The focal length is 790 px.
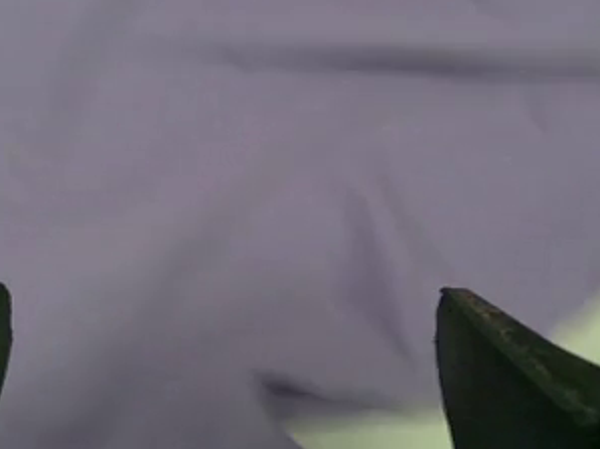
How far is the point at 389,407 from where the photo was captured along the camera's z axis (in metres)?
0.347

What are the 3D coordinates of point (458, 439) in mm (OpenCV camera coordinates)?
(26, 36, 135)

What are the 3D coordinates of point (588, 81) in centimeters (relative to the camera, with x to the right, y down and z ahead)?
(13.8, -6.9, 38.7)

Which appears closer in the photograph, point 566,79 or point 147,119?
point 147,119

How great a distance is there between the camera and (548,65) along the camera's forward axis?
1.251 ft

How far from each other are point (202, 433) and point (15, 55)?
170 millimetres

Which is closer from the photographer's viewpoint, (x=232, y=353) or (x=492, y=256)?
(x=232, y=353)

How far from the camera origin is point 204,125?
329 mm

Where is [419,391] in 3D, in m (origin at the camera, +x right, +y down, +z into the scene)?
(0.052, 0.073, 0.351)

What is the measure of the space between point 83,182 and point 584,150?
234 mm

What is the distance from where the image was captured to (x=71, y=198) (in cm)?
31.2

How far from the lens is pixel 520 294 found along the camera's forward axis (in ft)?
1.211

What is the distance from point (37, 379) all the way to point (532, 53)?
0.266m

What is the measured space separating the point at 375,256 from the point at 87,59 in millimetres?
147

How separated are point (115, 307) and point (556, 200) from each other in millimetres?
209

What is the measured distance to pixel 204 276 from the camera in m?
0.322

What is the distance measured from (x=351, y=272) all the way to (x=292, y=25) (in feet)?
0.362

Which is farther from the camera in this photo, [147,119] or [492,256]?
[492,256]

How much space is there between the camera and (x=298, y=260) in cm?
33.4

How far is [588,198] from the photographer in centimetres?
38.4

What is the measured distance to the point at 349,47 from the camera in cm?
35.1
